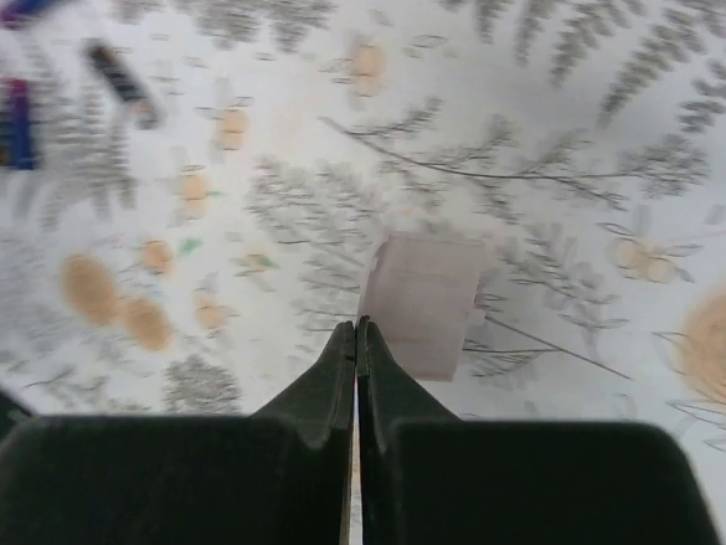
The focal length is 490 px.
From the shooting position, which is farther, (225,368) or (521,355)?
(225,368)

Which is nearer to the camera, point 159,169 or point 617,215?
point 617,215

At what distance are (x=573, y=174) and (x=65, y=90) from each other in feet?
0.73

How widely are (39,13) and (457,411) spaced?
24.8 centimetres

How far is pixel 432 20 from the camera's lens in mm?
153

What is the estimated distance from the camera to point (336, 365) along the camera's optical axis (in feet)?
0.35

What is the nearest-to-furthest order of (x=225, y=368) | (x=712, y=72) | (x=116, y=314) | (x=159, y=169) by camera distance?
(x=712, y=72) → (x=159, y=169) → (x=225, y=368) → (x=116, y=314)

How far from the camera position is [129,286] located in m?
0.24

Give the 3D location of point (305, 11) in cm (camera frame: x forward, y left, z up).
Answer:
(16.8, 2.0, 9.1)

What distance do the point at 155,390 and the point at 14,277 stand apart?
11.3 centimetres

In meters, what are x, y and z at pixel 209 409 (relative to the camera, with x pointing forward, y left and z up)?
(0.248, 0.078, -0.070)

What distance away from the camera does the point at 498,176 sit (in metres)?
0.16

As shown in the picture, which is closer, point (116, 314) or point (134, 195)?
point (134, 195)

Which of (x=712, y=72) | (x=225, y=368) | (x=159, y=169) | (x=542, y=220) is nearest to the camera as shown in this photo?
(x=712, y=72)

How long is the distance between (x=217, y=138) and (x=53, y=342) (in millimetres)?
178

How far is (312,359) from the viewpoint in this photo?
212 millimetres

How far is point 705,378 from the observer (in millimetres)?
152

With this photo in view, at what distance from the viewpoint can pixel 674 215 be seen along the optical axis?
0.14m

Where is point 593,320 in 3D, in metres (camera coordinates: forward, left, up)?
(0.161, -0.076, -0.016)

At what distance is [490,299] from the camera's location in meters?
0.17

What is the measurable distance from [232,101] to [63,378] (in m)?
0.21

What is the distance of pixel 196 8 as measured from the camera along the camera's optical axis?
184mm
